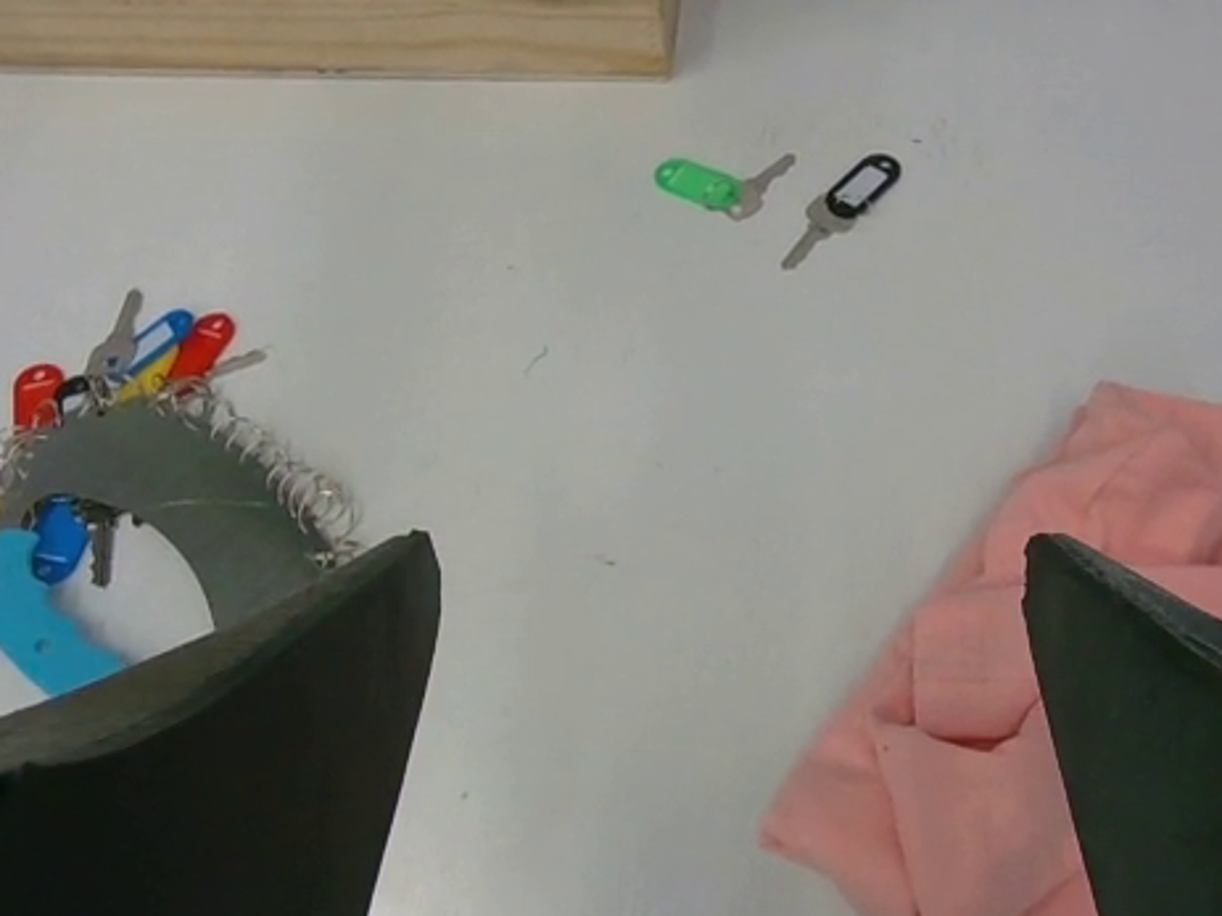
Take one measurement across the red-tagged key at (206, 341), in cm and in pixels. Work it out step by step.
Actual size ≈ 3.7 cm
Edges: (181, 379), (224, 315)
Apparent size = √((224 − 181)² + (379 − 315)²) = 77 px
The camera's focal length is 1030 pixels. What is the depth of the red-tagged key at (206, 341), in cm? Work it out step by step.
Distance = focal length × actual size / apparent size = 1030 × 3.7 / 77 = 49.5 cm
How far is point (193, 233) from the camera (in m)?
0.535
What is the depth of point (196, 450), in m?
0.465
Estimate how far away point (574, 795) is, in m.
0.397
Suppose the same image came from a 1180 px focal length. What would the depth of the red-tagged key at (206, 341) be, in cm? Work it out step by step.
Distance = focal length × actual size / apparent size = 1180 × 3.7 / 77 = 56.7 cm
